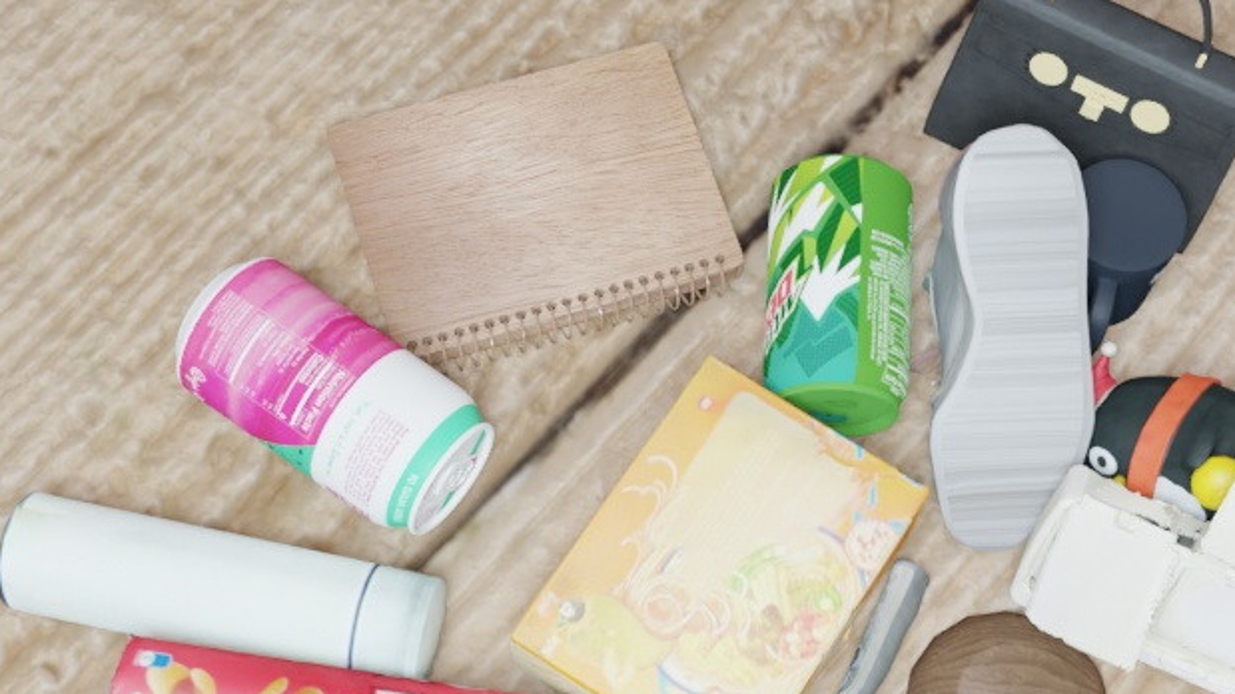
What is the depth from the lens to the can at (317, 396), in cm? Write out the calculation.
Opposite edges: (195, 300), (470, 490)
True size across the line of sight ≈ 18.4 cm
Size in the image = √((470 − 195)² + (490 − 300)²) = 334 px
Focal length ≈ 1830 px
Distance = focal length × true size ÷ size in the image = 1830 × 18.4 ÷ 334 = 100.8 cm
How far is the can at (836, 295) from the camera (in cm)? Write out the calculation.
Opposite edges: (856, 154), (844, 436)
True size across the line of sight ≈ 16.1 cm
Size in the image = √((856 − 844)² + (436 − 154)²) = 282 px
Distance = focal length × true size ÷ size in the image = 1830 × 16.1 ÷ 282 = 104.5 cm
